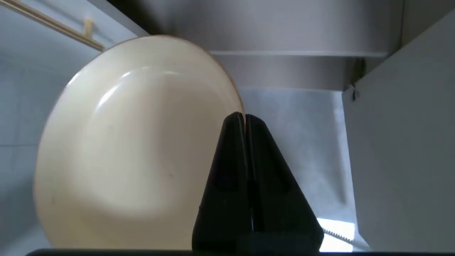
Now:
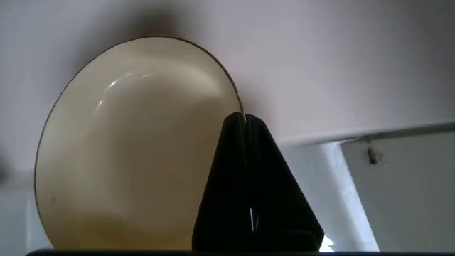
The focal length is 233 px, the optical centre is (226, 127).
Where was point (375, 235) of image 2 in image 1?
[348, 156]
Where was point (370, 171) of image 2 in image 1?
[352, 106]
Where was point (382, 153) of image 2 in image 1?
[359, 91]
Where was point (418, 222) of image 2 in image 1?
[365, 131]
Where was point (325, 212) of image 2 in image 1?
[322, 146]
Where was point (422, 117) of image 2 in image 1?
[361, 53]
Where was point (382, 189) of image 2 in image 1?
[355, 117]
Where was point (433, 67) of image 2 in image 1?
[373, 30]
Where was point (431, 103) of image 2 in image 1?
[367, 47]
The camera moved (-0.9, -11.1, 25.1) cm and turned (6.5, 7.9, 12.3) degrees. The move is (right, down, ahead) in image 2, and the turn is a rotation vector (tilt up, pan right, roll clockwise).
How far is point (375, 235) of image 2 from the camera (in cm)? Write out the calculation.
In image 1: (348, 156)
Lens distortion: small
Without the rotation = (348, 156) rotated by (-6.5, -7.9, -12.3) degrees = (317, 158)
Disparity in y = 158 - 235 = -77 px
Pixels from centre = 158 - 127 = 31 px
Depth = (focal length · move down - pixels from centre · move ahead) / disparity = (233 · (-11.1) - 31 · 25.1) / (-77) = (-2586.3 - 778.1) / (-77) = -3364.4 / (-77) = 43.7 cm
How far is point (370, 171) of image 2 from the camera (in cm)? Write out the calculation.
In image 1: (352, 106)
Lens distortion: small
Without the rotation = (352, 106) rotated by (-6.5, -7.9, -12.3) degrees = (308, 112)
Disparity in x = 308 - 370 = -62 px
Pixels from centre = 308 - 226 = 82 px
Depth = (focal length · move right - pixels from centre · move ahead) / disparity = (233 · (-0.9) - 82 · 25.1) / (-62) = (-209.7 - 2058.2) / (-62) = -2267.9 / (-62) = 36.6 cm
